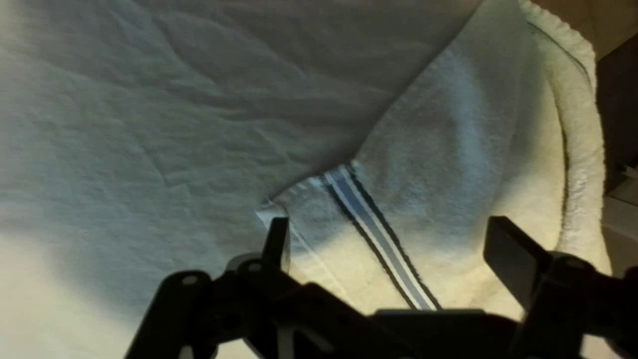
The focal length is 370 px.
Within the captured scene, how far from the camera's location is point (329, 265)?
0.211 meters

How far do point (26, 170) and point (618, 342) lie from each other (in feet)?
0.773

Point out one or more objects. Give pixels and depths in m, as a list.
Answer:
- bare pillow (140, 149): 0.167 m
- towel (439, 149): 0.198 m

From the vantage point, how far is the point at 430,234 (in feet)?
0.705

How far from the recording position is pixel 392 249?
8.46 inches

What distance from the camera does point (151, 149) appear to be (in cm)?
16.8

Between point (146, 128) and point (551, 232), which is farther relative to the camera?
point (551, 232)

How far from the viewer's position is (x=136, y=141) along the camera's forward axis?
16.6 cm

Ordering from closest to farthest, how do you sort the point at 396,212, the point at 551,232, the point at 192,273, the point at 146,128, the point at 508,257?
the point at 192,273, the point at 508,257, the point at 146,128, the point at 396,212, the point at 551,232

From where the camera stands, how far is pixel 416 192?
0.204 meters

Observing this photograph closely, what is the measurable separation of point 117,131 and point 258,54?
0.235 feet

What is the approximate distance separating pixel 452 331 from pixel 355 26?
13.9cm

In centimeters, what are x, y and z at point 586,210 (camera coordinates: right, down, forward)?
(17.4, 1.9, 24.0)

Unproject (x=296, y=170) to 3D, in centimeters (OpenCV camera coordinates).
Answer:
(-1.3, -0.5, 18.6)

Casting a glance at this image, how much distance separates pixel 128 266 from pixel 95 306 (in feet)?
0.115

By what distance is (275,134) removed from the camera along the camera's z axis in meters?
0.177

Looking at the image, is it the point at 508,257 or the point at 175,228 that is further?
the point at 175,228

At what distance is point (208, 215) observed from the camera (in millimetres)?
185
